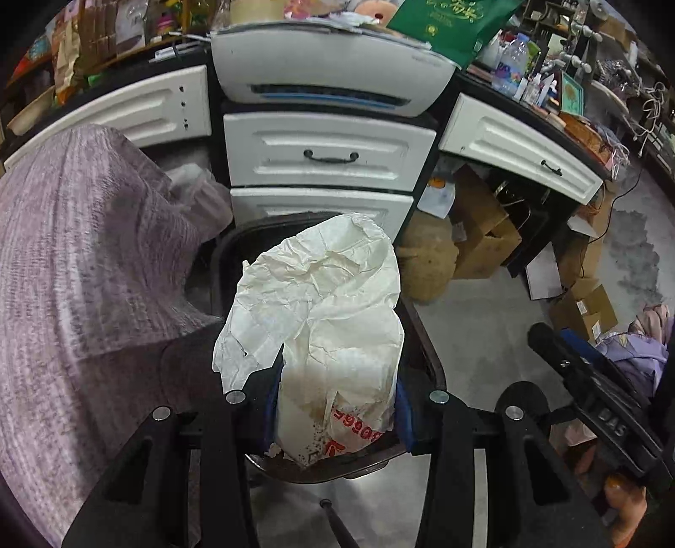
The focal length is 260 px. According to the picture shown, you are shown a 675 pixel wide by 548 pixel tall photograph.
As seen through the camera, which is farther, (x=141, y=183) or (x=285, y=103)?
(x=285, y=103)

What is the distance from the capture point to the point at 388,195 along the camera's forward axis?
1.923 feet

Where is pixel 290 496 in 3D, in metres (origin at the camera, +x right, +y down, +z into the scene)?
(-0.134, 0.592, 0.526)

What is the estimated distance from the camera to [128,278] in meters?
0.098

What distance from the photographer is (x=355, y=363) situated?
10.1cm

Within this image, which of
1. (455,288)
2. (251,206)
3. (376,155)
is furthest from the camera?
(455,288)

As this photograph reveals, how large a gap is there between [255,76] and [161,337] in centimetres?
41.7

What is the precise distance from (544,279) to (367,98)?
4.348 ft

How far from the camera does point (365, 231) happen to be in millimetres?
139

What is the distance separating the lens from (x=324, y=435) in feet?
0.273

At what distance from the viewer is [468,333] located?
89.5 centimetres

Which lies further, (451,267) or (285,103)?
(451,267)

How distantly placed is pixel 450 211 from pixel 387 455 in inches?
37.49

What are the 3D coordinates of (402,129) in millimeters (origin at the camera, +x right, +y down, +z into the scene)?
(129, -309, 445)

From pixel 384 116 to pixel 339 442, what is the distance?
52.3cm

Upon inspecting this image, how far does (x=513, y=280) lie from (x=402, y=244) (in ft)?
2.441

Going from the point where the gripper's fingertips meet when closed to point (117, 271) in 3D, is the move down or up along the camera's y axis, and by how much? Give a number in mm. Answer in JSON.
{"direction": "up", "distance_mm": 40}

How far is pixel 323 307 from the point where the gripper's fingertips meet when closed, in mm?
28

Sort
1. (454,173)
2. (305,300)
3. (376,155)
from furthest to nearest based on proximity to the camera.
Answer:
(454,173) > (376,155) > (305,300)

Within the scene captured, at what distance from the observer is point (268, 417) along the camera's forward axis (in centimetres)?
7.2

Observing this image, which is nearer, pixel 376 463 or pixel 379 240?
pixel 379 240

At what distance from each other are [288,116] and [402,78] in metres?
0.215

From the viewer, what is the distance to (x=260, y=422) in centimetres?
6.8

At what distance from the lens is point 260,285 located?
141mm

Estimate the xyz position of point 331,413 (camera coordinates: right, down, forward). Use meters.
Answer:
(-0.003, 0.049, 0.088)

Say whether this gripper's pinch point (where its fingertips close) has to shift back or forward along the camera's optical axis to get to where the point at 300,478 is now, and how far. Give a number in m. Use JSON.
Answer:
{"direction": "forward", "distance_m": 0.035}

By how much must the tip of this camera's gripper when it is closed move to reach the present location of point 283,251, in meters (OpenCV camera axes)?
(-0.031, -0.053, 0.012)
